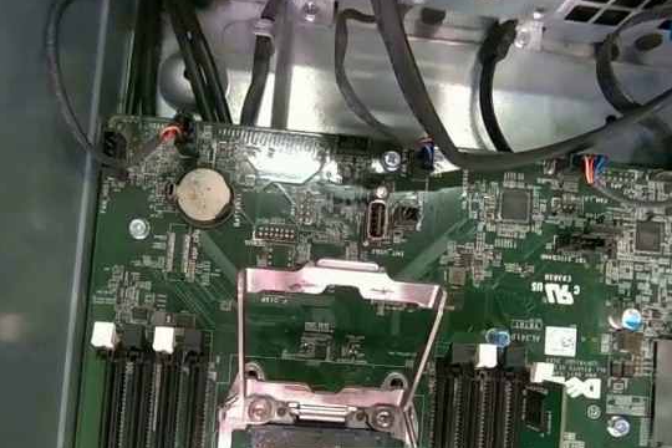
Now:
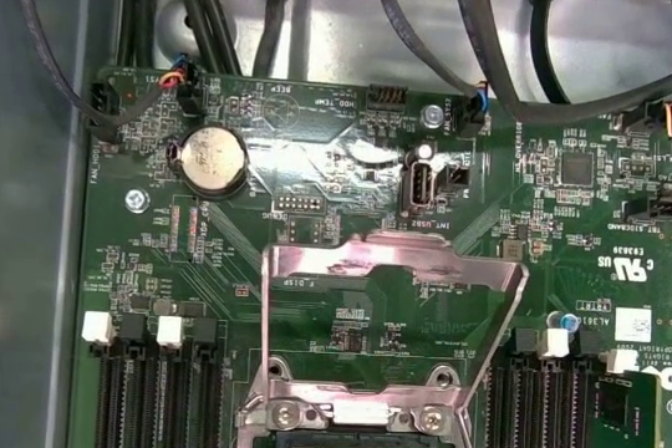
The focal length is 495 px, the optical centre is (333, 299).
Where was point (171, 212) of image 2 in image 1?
[167, 238]
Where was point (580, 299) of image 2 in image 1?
[515, 318]
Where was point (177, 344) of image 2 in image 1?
[169, 349]
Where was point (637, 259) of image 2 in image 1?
[565, 285]
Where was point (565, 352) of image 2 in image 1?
[494, 364]
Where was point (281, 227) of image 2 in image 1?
[260, 252]
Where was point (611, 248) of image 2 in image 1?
[543, 275]
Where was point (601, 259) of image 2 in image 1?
[534, 284]
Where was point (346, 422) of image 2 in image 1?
[310, 418]
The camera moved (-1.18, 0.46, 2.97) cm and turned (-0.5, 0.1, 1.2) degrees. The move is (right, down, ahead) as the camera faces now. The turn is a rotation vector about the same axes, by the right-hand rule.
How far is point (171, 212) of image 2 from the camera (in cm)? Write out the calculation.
Same point in image 1: (167, 238)
Lens distortion: small
Without the rotation = (167, 238) rotated by (0.5, -0.1, -1.2) degrees = (165, 237)
Parallax in y = 237 − 212 = 25 px
Pixels from centre = 237 − 299 = -62 px
Depth = (focal length × move down − pixels from centre × move ahead) ÷ parallax = (495 × 0.46 − (-62) × 2.97) ÷ 25 = (227.7 − (-184.14)) ÷ 25 = 411.84 ÷ 25 = 16.5 cm
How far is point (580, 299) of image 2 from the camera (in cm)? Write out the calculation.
Same point in image 1: (515, 318)
Lens distortion: small
Without the rotation = (515, 318) rotated by (0.5, -0.1, -1.2) degrees = (514, 310)
Parallax in x = 514 − 580 = -66 px
Pixels from centre = 514 − 333 = 181 px
Depth = (focal length × move right − pixels from centre × move ahead) ÷ parallax = (495 × (-1.18) − 181 × 2.97) ÷ (-66) = (-584.1 − 537.57) ÷ (-66) = -1121.67 ÷ (-66) = 17.0 cm
